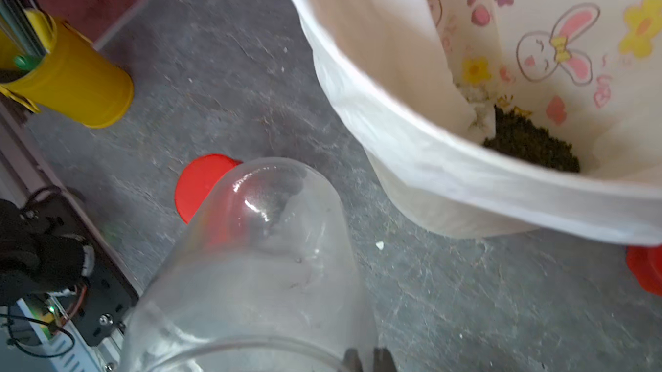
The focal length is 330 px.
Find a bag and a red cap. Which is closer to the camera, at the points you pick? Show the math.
Bag: pixel (639, 21), depth ≈ 23.3 cm
Red cap: pixel (206, 170), depth ≈ 29.2 cm
Compare the depths: 23.3 < 29.2
Answer: bag
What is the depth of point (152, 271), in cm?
41.5
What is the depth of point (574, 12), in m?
0.259
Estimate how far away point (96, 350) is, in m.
0.394
